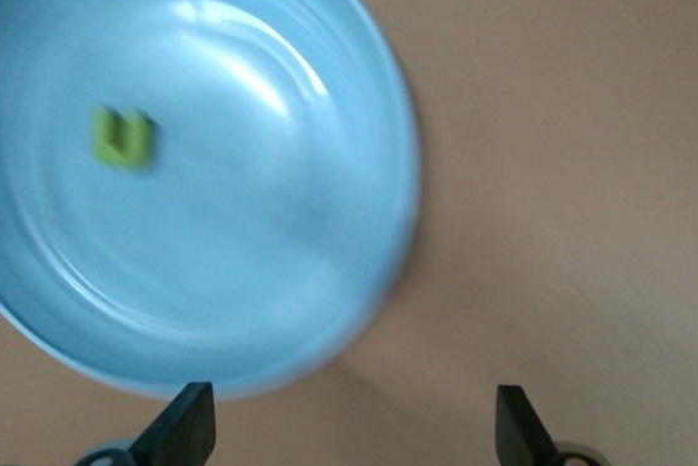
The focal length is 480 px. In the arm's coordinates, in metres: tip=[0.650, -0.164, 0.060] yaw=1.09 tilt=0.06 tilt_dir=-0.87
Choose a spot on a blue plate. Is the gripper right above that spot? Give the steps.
Blue plate: pixel (357, 76)
Where the gripper would land: (366, 341)
Offset right in the picture ~ 0.000 m
Offset up in the picture ~ 0.119 m
Picture right, in the arm's axes = (cos(yaw), sin(yaw)) = (cos(1.09), sin(1.09)) = (0.462, 0.887)
Picture up, in the arm's axes = (-sin(yaw), cos(yaw)) = (-0.887, 0.462)
Move = offset right * picture right + offset up * picture up = 0.000 * (0.462, 0.887) + 0.119 * (-0.887, 0.462) = (-0.106, 0.055) m
Target = tip + move = (0.650, -0.164) + (-0.106, 0.055) = (0.544, -0.109) m
Length of the move = sqrt((-0.106)**2 + 0.055**2) = 0.119 m
Lined up (within 0.02 m)? 0.119 >= 0.02, so no
